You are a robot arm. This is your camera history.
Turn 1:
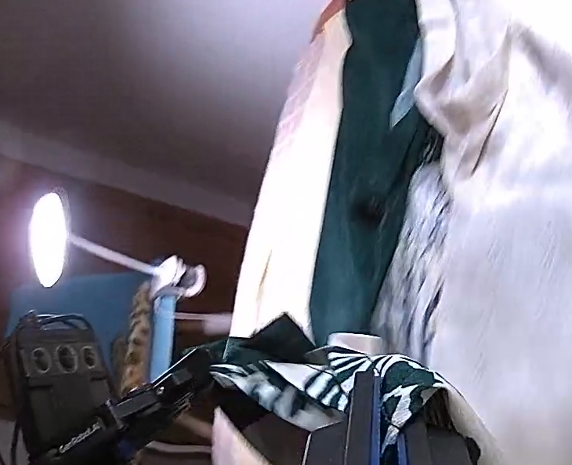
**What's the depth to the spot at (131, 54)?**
Roughly 92.6 centimeters.

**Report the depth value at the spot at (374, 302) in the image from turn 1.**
Roughly 27.0 centimeters.

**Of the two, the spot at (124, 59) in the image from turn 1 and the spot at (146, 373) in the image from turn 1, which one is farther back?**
The spot at (124, 59) in the image from turn 1.

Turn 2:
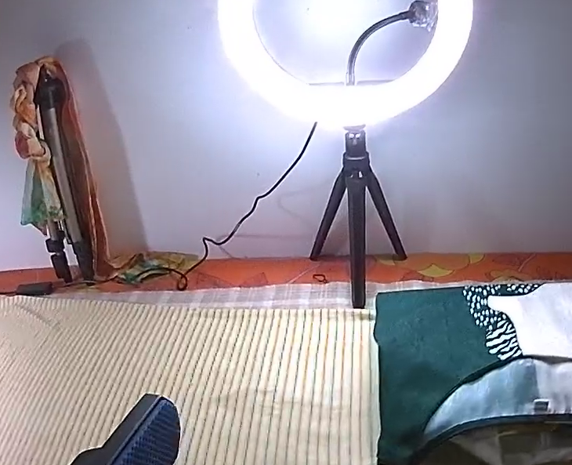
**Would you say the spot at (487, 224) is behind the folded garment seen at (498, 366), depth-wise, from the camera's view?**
Yes.

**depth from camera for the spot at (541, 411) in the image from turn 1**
Roughly 14.2 centimeters.

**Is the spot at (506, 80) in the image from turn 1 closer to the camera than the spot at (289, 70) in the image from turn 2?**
Yes.

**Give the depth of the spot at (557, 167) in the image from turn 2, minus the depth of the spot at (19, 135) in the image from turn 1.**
-94.7 centimeters.

